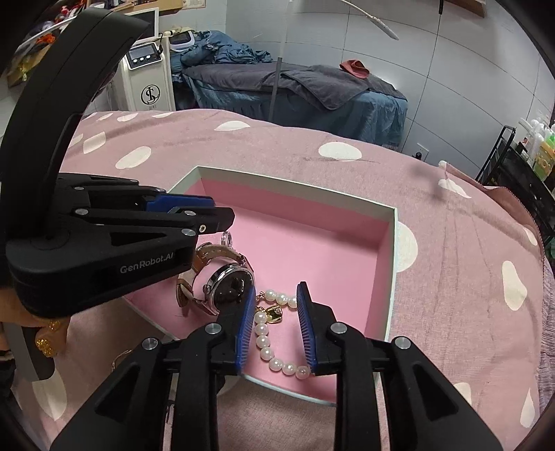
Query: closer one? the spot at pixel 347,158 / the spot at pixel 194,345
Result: spot at pixel 194,345
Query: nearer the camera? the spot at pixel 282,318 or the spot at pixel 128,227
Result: spot at pixel 128,227
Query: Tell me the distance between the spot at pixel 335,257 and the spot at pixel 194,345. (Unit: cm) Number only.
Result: 14.5
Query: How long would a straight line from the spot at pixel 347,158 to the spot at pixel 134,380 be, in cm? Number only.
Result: 33.0
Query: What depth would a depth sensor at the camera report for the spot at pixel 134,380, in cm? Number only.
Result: 4.9
